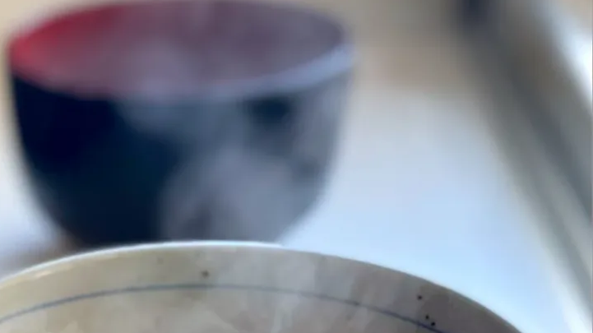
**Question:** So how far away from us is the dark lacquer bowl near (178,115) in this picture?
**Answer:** Around 22.6 in

